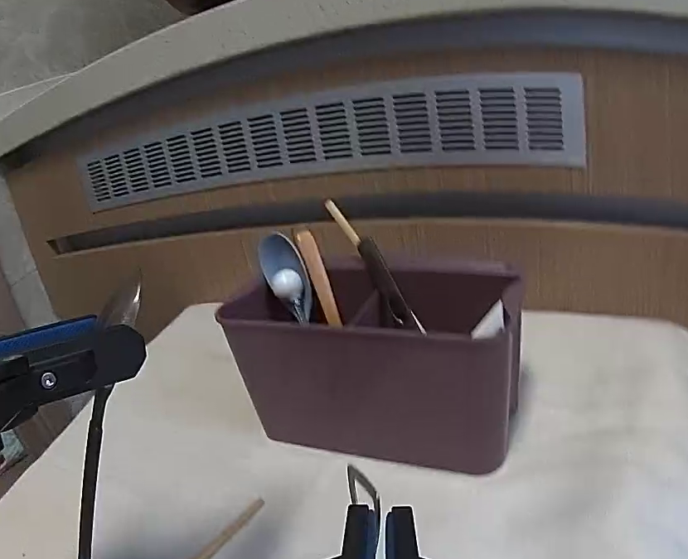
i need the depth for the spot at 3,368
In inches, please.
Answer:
4.7 in.
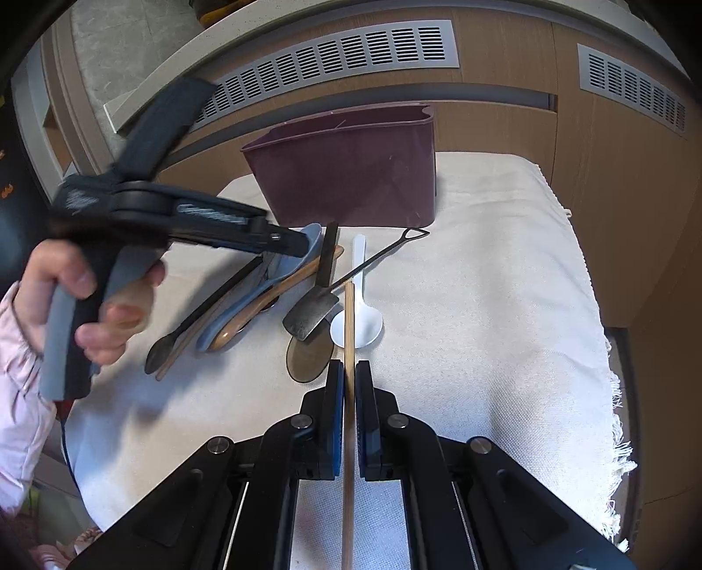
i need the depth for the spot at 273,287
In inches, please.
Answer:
8.7 in.
